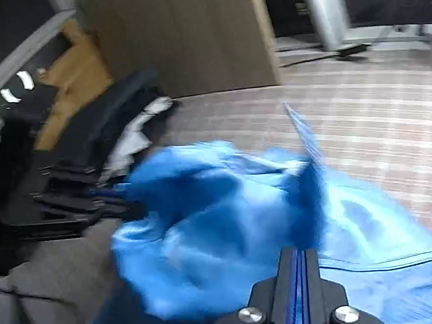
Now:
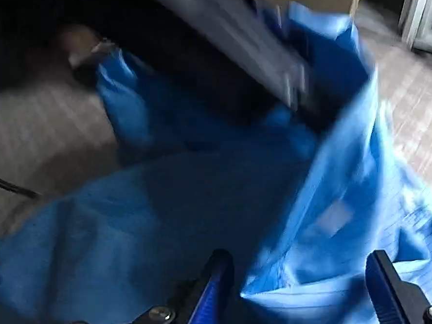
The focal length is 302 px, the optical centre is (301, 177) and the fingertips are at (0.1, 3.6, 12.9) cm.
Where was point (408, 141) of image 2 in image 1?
[350, 137]
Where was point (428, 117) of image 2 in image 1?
[364, 107]
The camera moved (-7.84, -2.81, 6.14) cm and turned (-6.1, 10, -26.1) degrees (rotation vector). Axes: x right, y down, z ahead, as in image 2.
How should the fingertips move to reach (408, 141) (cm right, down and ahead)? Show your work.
In image 1: (350, 137)
Lens distortion: small
Without the rotation = (350, 137) rotated by (6.1, -10, 26.1) degrees = (319, 120)
Parallax in x = 319 − 408 = -89 px
Pixels from centre = 319 − 301 = 18 px
Depth = (focal length × move right − pixels from centre × move ahead) ÷ parallax = (302 × (-7.84) − 18 × 6.14) ÷ (-89) = (-2367.68 − 110.52) ÷ (-89) = -2478.2 ÷ (-89) = 27.8 cm
Right of the camera ≈ 10.4 cm
Down from the camera ≈ -3.5 cm
Offset = (right, down, depth) − fingertips = (10.4, -3.5, 27.8) − (0.1, 3.6, 12.9) = (10.3, -7.1, 14.9) cm
Between the fingers? no
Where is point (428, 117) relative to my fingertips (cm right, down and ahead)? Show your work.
In image 1: (364, 107)
Lens distortion: too large to triangulate
Estimated depth ≈ 29.1 cm
Right of the camera ≈ 13.3 cm
Down from the camera ≈ -6.3 cm
Offset = (right, down, depth) − fingertips = (13.3, -6.3, 29.1) − (0.1, 3.6, 12.9) = (13.2, -9.9, 16.2) cm
Between the fingers? no
